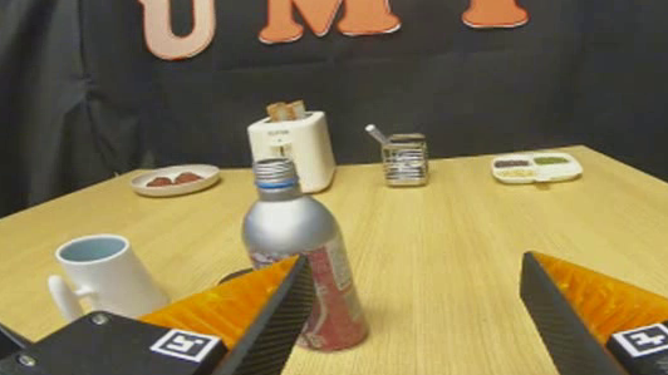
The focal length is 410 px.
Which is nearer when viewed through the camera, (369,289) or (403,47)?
(369,289)

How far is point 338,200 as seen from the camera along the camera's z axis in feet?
2.368

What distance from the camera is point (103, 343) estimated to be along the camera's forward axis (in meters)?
0.081

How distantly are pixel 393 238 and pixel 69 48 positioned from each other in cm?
108.7

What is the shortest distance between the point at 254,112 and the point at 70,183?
2.000 ft

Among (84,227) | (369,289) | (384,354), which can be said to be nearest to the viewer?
(384,354)

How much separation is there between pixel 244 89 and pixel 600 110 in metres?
0.908

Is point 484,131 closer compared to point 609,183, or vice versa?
point 609,183

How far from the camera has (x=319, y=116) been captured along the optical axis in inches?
32.58

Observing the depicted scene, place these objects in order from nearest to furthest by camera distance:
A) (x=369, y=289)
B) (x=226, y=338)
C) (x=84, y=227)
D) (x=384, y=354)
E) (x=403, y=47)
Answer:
1. (x=226, y=338)
2. (x=384, y=354)
3. (x=369, y=289)
4. (x=84, y=227)
5. (x=403, y=47)

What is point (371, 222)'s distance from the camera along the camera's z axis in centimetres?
59.1

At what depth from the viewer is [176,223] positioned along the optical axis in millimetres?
661

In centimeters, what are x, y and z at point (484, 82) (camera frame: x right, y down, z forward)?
(34.9, -27.9, 88.5)

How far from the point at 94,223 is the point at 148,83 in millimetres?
596

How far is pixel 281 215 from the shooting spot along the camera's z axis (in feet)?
0.793

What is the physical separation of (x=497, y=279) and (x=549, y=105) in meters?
0.691

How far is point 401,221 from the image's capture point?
1.886 ft

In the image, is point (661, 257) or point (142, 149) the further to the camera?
point (142, 149)

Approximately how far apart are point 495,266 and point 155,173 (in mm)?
818

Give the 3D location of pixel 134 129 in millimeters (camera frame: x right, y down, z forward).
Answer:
(-599, -168, 1118)

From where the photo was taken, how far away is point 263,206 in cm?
24.7

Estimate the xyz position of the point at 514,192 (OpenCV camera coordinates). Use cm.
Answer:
(27.9, 1.6, 60.1)

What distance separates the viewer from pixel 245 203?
76.2 centimetres
